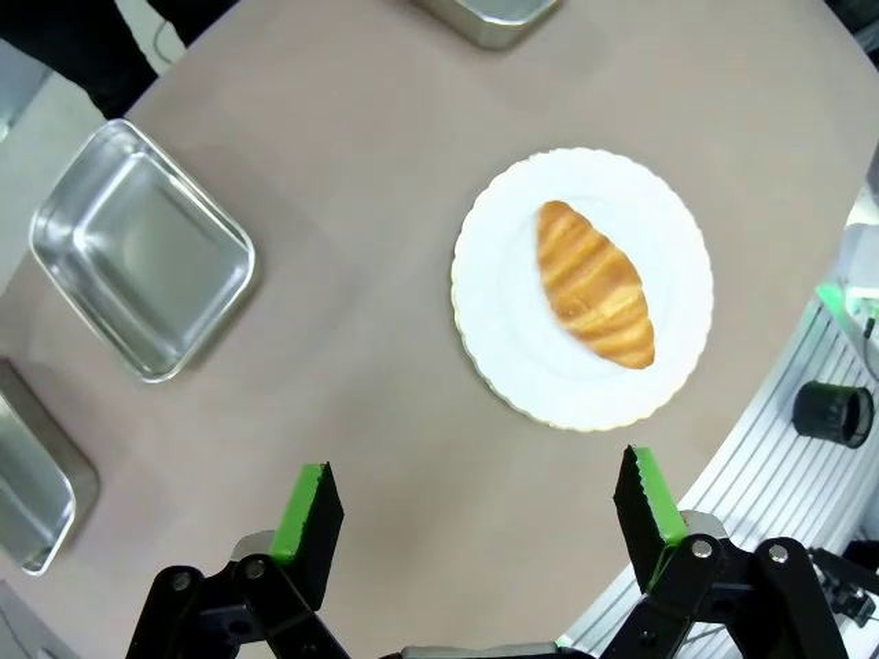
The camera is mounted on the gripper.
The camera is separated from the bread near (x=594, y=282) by 35 cm.
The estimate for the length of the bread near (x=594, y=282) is 12 cm.
